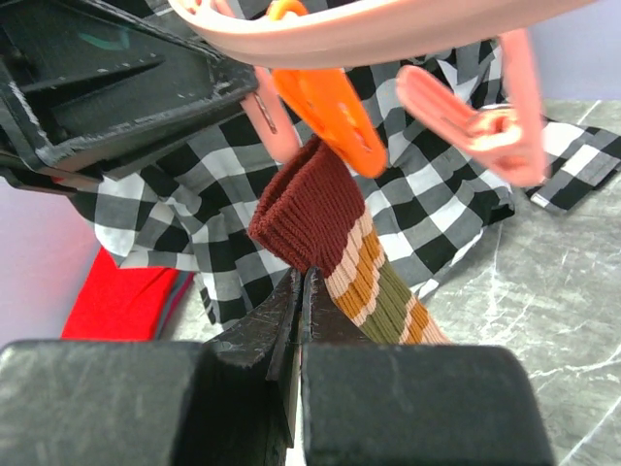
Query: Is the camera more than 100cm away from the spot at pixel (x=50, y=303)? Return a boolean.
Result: false
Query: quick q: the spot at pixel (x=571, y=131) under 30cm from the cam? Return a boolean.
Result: false
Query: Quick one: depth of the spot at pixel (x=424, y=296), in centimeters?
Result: 43.2cm
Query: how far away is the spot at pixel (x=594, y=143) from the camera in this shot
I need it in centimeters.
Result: 42.1cm
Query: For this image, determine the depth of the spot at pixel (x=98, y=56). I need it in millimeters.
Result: 139mm
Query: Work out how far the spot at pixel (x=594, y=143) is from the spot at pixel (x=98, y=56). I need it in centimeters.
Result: 48.2cm
